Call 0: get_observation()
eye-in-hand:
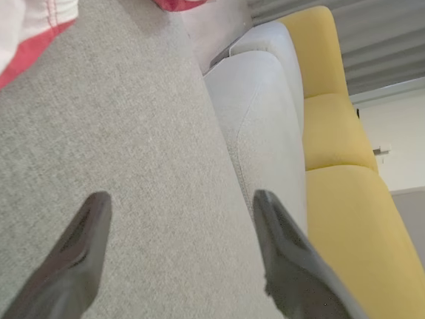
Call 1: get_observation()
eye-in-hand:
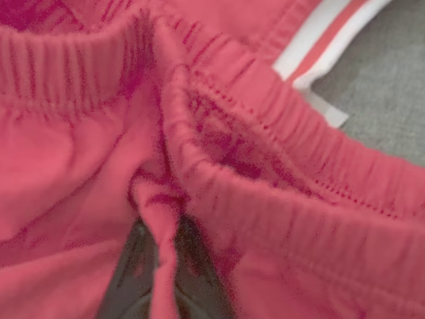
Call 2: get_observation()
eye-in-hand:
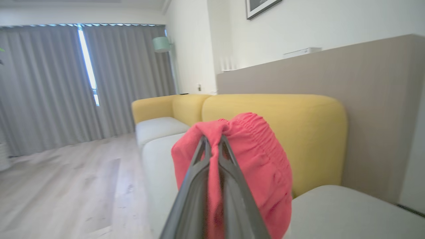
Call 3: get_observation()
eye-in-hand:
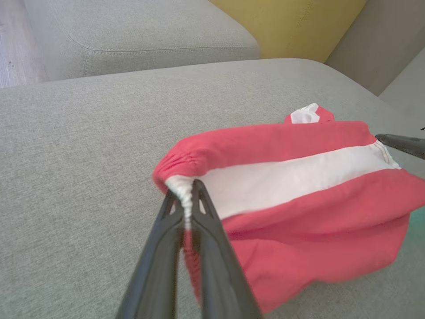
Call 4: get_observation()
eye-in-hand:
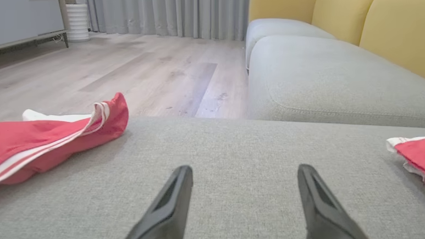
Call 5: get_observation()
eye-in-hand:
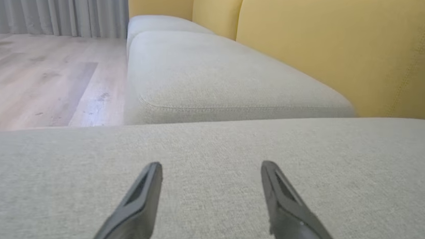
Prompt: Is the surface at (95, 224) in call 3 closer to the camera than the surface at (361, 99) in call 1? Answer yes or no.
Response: No.

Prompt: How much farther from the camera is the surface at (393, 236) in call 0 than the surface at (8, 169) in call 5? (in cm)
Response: 101.2

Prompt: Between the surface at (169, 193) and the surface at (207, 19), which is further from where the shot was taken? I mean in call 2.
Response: surface at (207, 19)

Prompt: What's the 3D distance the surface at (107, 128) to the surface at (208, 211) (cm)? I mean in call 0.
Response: 13.3

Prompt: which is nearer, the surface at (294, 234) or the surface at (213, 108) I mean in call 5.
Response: surface at (294, 234)

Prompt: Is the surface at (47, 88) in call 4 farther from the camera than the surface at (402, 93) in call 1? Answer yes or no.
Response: Yes.

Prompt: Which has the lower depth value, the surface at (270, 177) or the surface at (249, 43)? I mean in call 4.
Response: surface at (270, 177)

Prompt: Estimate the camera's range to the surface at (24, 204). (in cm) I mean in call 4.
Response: 24.4

